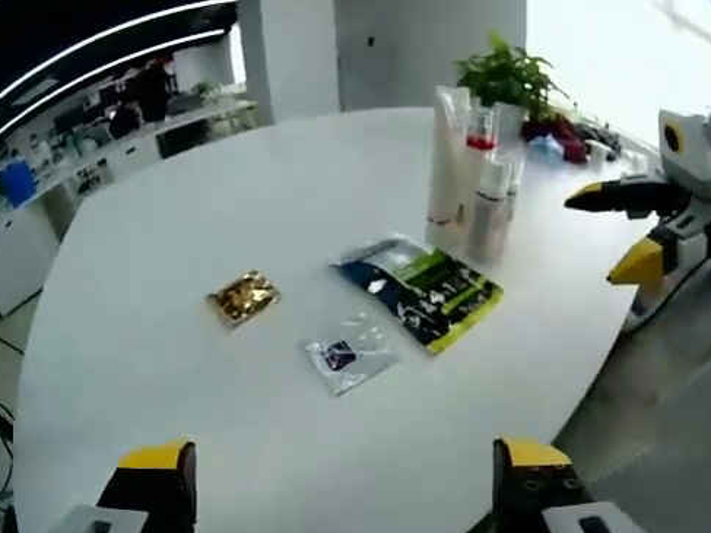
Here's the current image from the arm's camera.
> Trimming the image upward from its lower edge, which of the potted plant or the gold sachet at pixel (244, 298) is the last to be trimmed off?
the potted plant
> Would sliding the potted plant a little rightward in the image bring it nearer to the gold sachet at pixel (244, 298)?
no
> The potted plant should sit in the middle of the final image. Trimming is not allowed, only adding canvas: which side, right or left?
right
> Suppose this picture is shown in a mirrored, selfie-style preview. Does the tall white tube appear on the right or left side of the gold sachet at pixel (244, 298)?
left
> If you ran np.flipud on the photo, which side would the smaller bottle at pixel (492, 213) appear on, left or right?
right
